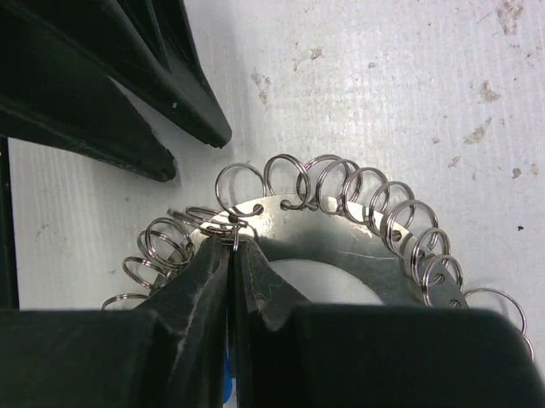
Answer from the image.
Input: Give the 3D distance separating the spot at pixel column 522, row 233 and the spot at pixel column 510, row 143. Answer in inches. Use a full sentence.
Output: Going straight from the spot at pixel column 522, row 233 to the spot at pixel column 510, row 143 covers 1.4 in.
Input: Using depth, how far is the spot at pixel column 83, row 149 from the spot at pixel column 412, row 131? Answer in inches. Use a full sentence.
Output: The direct distance between the spot at pixel column 83, row 149 and the spot at pixel column 412, row 131 works out to 4.9 in.
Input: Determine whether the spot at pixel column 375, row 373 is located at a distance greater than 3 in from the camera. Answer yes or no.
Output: no
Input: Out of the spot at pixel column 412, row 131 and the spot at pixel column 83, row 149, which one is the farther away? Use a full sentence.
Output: In this photo, of the spot at pixel column 412, row 131 and the spot at pixel column 83, row 149, the more distant one is the spot at pixel column 412, row 131.
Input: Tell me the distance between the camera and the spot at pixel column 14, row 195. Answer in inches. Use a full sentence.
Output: Relative to the camera, the spot at pixel column 14, row 195 sits at a depth of 6.7 in.
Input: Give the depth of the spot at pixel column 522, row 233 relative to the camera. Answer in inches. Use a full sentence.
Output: The camera depth at the spot at pixel column 522, row 233 is 5.9 in.
